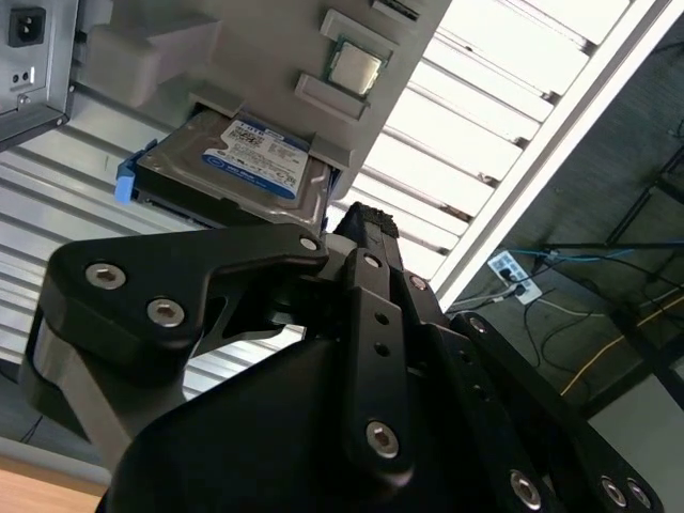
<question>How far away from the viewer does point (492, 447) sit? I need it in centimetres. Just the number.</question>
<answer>7.0</answer>
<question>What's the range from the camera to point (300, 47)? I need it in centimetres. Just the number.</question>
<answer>31.4</answer>
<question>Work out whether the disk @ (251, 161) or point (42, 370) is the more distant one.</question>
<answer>disk @ (251, 161)</answer>
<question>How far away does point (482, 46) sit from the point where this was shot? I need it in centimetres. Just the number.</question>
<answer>31.7</answer>
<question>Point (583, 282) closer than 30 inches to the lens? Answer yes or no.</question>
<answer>No.</answer>
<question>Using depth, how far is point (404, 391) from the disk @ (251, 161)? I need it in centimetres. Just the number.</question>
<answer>22.1</answer>
